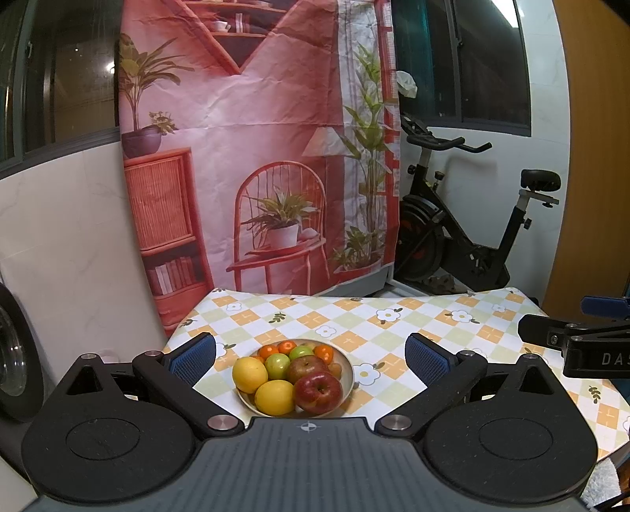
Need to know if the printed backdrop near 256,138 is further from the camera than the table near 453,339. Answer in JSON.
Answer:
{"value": true}
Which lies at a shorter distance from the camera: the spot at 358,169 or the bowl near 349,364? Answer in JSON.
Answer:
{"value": "bowl near 349,364"}
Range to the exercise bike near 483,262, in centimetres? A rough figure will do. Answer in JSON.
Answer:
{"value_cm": 125}
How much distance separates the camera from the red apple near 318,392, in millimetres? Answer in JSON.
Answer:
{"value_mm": 367}
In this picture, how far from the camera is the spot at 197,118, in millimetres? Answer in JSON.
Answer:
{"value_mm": 782}
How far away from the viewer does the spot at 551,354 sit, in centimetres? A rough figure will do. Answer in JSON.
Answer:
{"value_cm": 44}
